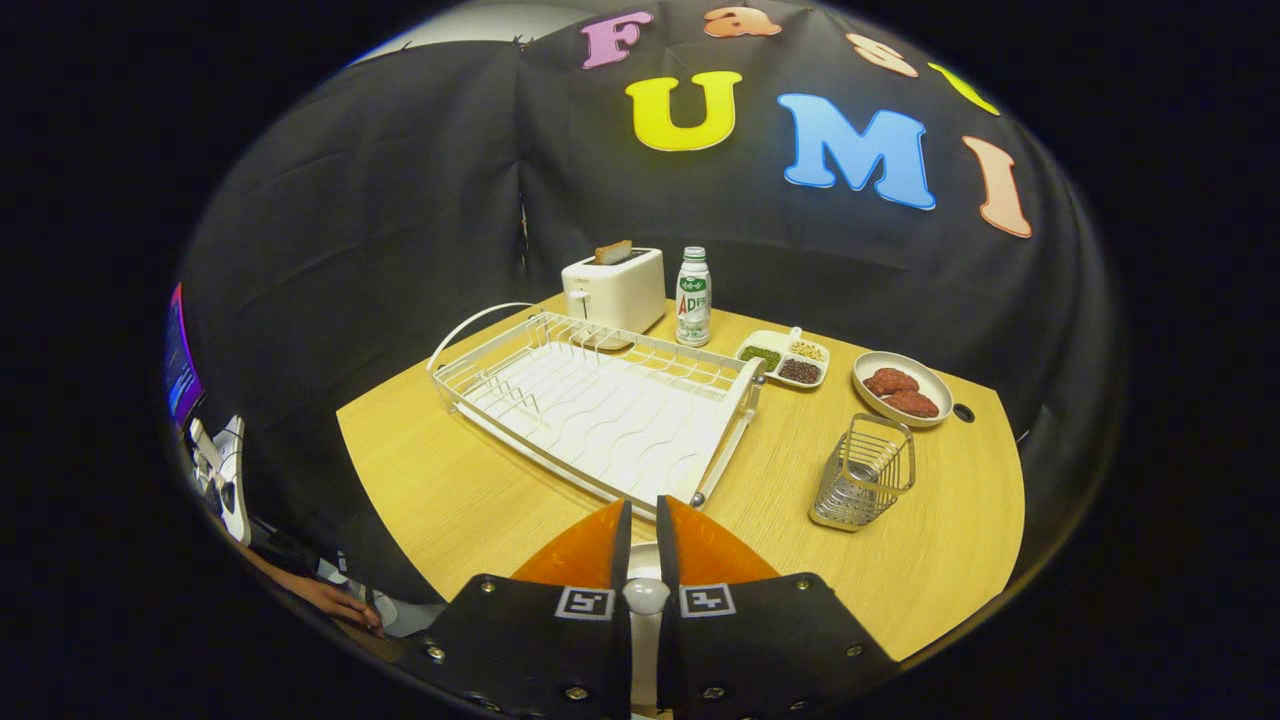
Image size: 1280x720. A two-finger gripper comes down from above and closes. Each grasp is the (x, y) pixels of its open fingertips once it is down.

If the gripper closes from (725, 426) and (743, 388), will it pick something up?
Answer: No

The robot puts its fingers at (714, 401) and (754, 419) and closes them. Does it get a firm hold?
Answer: Yes

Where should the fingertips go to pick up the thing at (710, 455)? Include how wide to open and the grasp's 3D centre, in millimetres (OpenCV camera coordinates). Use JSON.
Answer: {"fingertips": [[707, 414], [746, 427]], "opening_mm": 36, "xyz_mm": [67, 47, 273]}

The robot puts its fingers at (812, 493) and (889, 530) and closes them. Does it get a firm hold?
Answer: No

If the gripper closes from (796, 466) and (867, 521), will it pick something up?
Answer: No

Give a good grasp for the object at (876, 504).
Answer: [[828, 447], [900, 471]]

